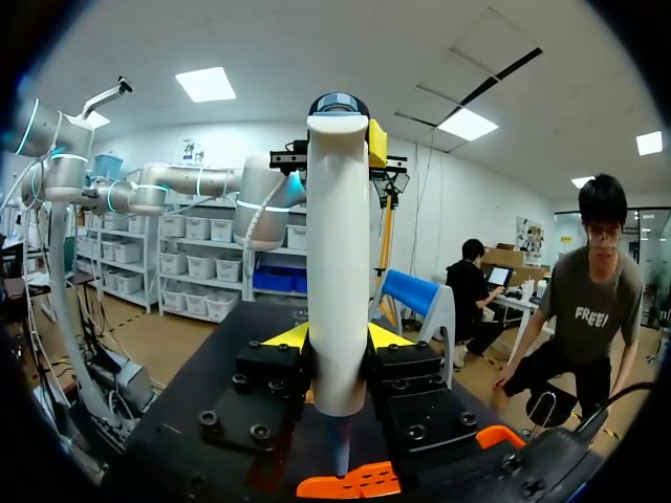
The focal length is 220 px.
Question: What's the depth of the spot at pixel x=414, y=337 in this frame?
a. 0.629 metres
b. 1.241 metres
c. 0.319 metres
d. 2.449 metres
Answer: d.

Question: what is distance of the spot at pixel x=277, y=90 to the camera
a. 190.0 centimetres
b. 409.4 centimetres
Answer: a.

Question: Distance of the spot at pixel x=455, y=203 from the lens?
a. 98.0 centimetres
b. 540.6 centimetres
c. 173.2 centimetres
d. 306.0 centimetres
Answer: d.

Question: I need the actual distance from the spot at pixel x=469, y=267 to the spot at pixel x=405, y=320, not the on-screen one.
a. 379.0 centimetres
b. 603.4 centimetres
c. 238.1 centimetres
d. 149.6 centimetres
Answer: d.

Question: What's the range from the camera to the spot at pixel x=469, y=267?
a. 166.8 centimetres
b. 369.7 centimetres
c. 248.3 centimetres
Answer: a.

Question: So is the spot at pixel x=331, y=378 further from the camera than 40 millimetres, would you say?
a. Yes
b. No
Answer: a.

